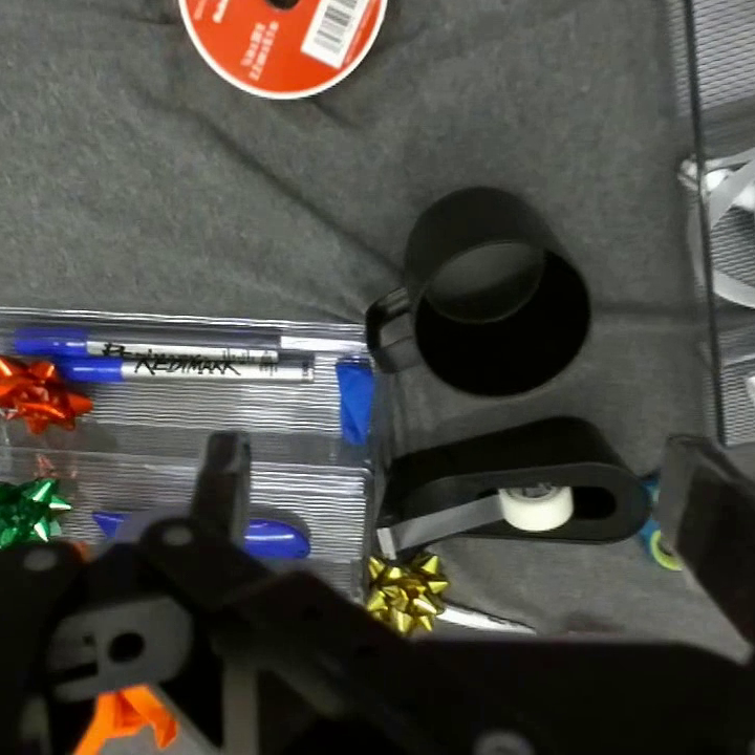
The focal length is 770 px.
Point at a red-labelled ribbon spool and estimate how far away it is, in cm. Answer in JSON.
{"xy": [263, 52], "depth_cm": 37.3}
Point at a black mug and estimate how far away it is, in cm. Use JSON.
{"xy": [490, 287], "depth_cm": 41.2}
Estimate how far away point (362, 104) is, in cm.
40.1
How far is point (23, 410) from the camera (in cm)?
48.6
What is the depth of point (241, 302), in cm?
46.4
